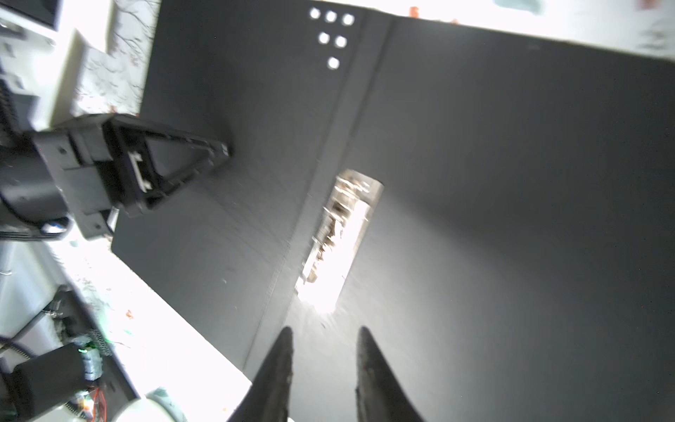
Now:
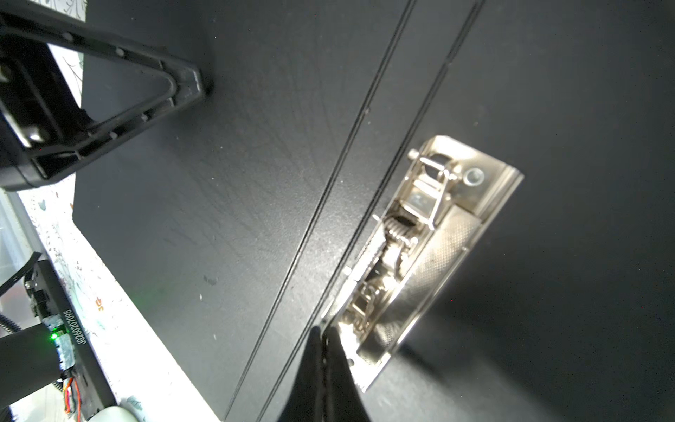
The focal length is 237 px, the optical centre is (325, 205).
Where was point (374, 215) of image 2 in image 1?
[326, 210]
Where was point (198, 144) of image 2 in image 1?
[224, 183]
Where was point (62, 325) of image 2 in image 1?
[91, 341]
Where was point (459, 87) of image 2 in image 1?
[355, 149]
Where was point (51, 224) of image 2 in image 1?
[82, 258]
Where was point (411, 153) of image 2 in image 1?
[338, 178]
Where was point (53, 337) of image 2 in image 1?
[84, 351]
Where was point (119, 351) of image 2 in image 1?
[148, 350]
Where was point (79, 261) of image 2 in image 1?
[109, 283]
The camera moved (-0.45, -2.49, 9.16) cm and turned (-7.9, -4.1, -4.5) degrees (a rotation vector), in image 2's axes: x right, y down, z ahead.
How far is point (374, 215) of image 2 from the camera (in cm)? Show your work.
Match in image 1: (326, 210)
Lens distortion: small
Without the rotation = (326, 210) rotated by (7.9, 4.1, 4.5) degrees = (344, 178)
Disparity in y = 178 − 215 = -37 px
Pixels from centre = 178 − 205 = -27 px
Depth = (focal length × move down − pixels from centre × move ahead) / disparity = (237 × (-2.49) − (-27) × 9.16) / (-37) = (-590.13 − (-247.32)) / (-37) = -342.81 / (-37) = 9.3 cm
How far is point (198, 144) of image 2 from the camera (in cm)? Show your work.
Match in image 1: (224, 183)
Lens distortion: small
Without the rotation = (224, 183) rotated by (7.9, 4.1, 4.5) degrees = (245, 143)
Disparity in x = 245 − 198 = 47 px
Pixels from centre = 245 − 325 = -80 px
Depth = (focal length × move right − pixels from centre × move ahead) / disparity = (237 × (-0.45) − (-80) × 9.16) / 47 = (-106.65 − (-732.8)) / 47 = 626.15 / 47 = 13.3 cm
